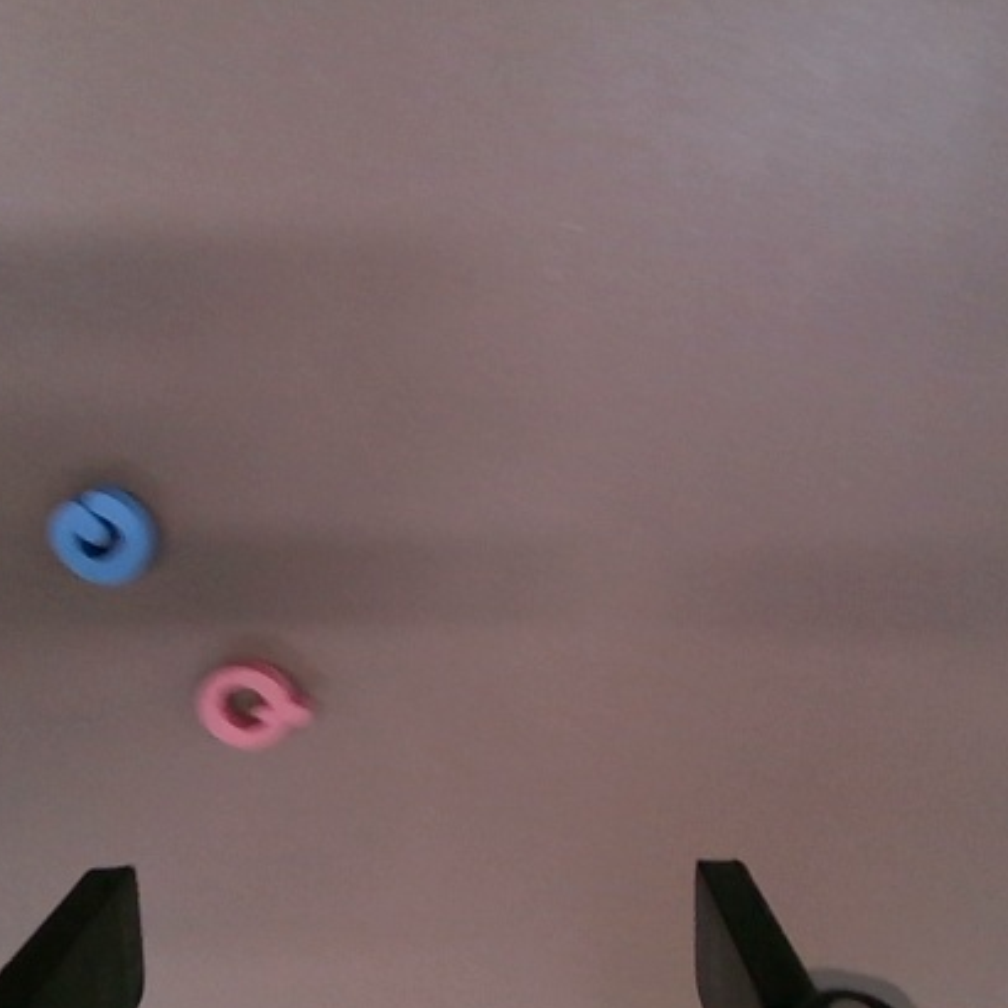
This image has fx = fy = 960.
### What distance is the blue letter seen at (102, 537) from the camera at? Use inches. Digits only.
12.5

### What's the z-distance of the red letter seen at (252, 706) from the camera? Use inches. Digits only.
13.6

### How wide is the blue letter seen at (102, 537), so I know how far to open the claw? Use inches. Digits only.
1.4

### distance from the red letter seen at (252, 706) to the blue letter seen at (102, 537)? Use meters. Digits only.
0.081

